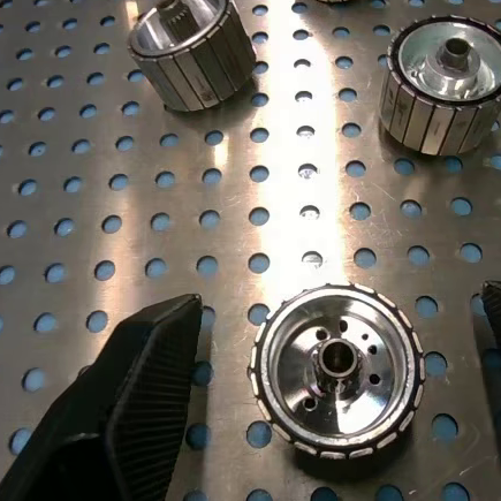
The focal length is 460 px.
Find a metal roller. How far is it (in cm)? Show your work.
Location: (453, 68)
Edges: (410, 148), (474, 20)
Apparent size = sqrt((474 - 410)^2 + (148 - 20)^2) = 143 px
Physical size: about 3.8 cm
Depth = focal length * physical size / apparent size = 460 * 3.8 / 143 = 12.2 cm
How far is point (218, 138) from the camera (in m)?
0.14
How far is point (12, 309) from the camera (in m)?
0.12
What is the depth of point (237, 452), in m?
0.10
